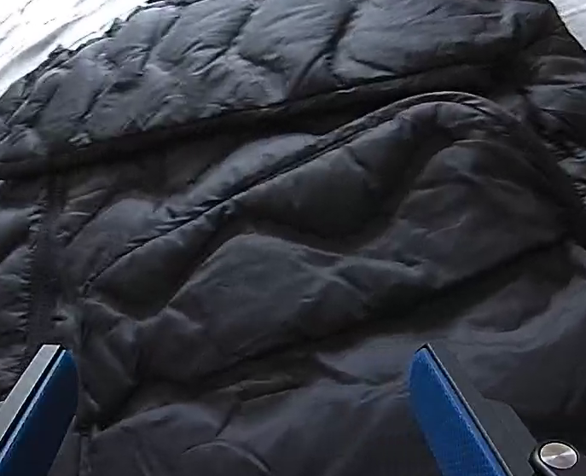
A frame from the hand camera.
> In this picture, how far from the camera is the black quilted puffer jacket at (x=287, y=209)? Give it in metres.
0.206
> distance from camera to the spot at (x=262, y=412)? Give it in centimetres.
16.9
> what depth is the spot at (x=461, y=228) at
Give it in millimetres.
169
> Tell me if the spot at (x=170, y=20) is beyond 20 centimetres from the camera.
yes
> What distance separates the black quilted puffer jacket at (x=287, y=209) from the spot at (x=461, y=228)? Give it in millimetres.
69
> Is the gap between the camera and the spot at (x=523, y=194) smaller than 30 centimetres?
yes
